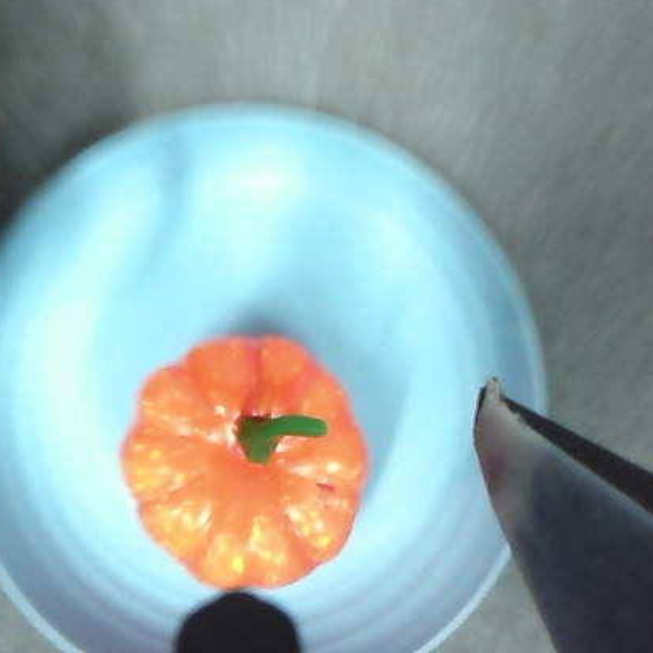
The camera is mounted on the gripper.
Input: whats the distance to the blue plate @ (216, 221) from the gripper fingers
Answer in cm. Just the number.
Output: 15.4
